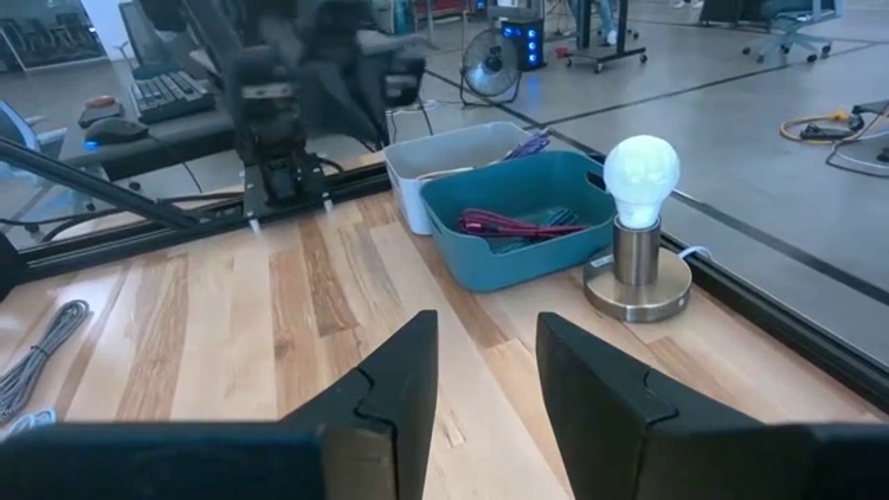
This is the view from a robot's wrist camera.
Prompt: If the gripper moves 20in in the direction it points, is it still short of the light bulb, or not? Return a boolean.
Response: false

Prompt: In which direction and by how much should the end effector translate sideways to align with the light bulb?
Response: right: 5.7in

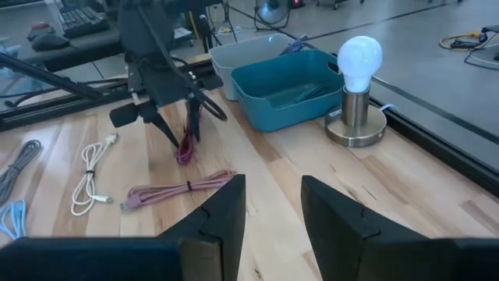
Prompt: If the gripper moves 23in in the direction it points, is it still short of the white bulb, or not? Return a boolean.
Response: false

Prompt: In which direction and by how much should the end effector translate sideways to align with the white bulb?
Response: right: 5.4in

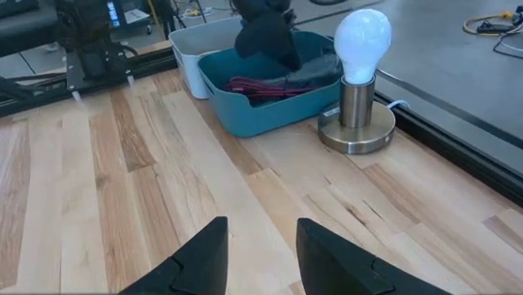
Prompt: If the gripper moves 30in in the direction it points, is it still short of the teal bin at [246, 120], or not? Return a boolean.
Response: false

Prompt: In which direction and by how much should the end effector translate sideways to align with the white bulb?
Response: right: 4.8in

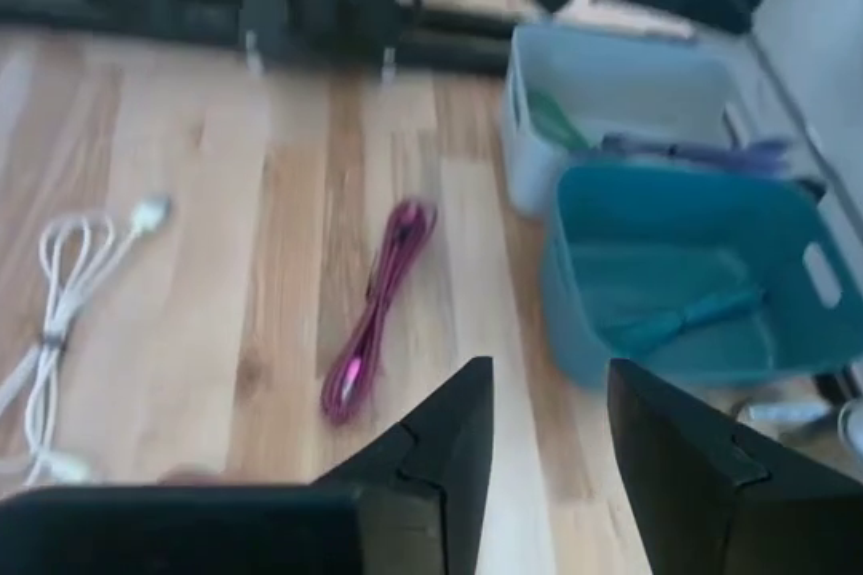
Prompt: If the gripper moves 40in in the direction it points, is it still short of the white bin at [635, 85], or not? Return a boolean.
Response: false

Prompt: In which direction and by how much should the end effector translate sideways to align with the white bin at [635, 85]?
Response: right: 4.1in

